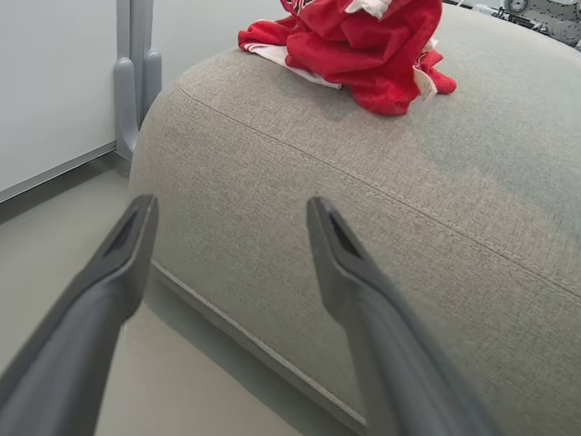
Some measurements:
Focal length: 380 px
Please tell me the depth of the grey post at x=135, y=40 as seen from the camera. The range from the camera to the grey post at x=135, y=40 is 58.2 centimetres.
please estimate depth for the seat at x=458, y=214 From where the picture was taken, the seat at x=458, y=214 is about 30.0 centimetres away.
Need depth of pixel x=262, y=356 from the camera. From the lens, pixel x=262, y=356 is about 43.4 centimetres away.
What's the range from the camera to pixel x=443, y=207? Looking through the camera, pixel x=443, y=207 is about 30.2 centimetres away.
